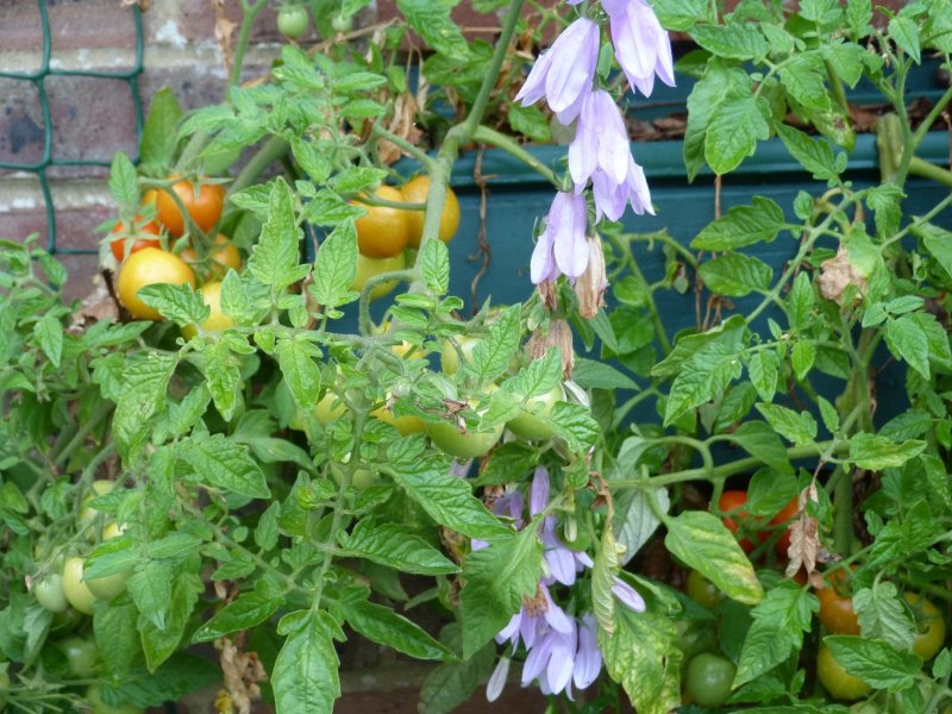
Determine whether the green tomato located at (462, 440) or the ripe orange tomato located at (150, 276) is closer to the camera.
The green tomato is closer.
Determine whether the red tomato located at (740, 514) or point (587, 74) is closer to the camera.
Point (587, 74) is closer.
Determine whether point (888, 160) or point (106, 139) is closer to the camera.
Point (888, 160) is closer.
